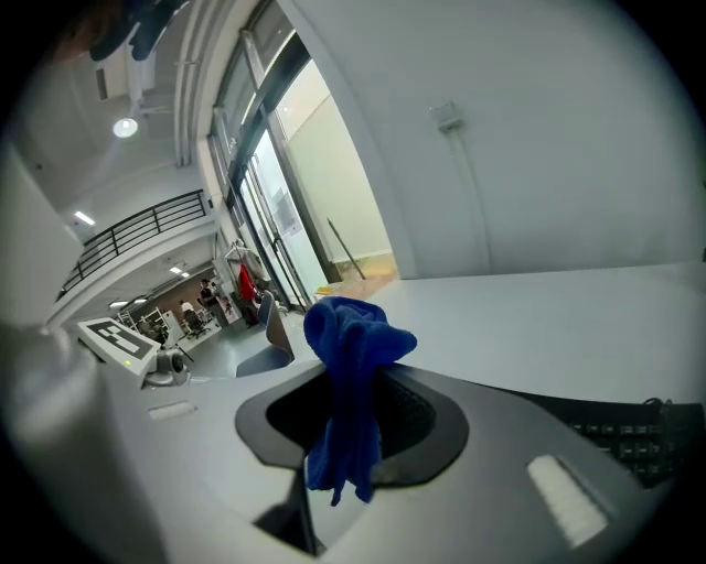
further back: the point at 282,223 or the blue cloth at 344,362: The point at 282,223.
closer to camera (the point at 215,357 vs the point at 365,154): The point at 365,154.
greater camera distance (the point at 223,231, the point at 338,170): The point at 223,231.
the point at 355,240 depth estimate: 1308 millimetres.
